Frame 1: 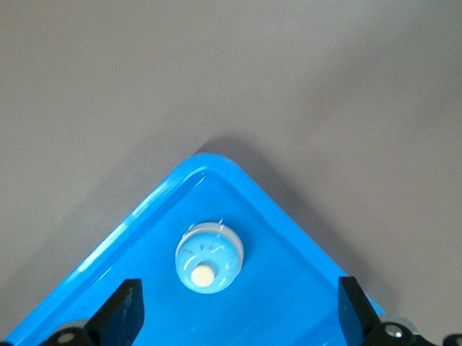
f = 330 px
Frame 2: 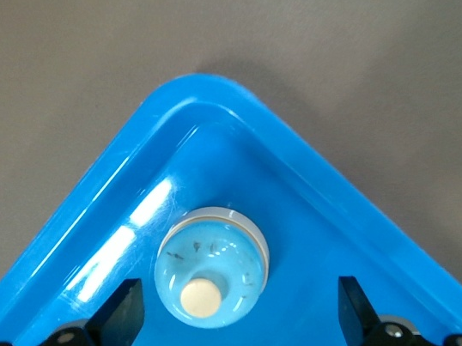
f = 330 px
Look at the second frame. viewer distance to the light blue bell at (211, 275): 0.162 meters.
